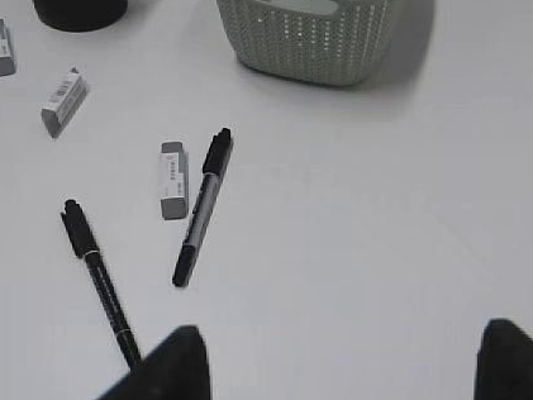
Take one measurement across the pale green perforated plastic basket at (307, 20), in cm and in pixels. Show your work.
Real size ≈ 13.3 cm
Edges: (223, 23), (394, 23)
Size in pixels = 394 − 223 = 171 px
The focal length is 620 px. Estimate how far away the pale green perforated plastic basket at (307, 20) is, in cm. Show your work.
Depth = focal length × real size ÷ size in pixels = 620 × 13.3 ÷ 171 = 48.2 cm
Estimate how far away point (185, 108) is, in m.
0.49
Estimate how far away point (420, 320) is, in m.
0.39
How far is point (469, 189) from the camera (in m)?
0.46
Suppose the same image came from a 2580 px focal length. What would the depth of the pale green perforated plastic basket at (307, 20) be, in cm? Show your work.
Depth = focal length × real size ÷ size in pixels = 2580 × 13.3 ÷ 171 = 200.7 cm
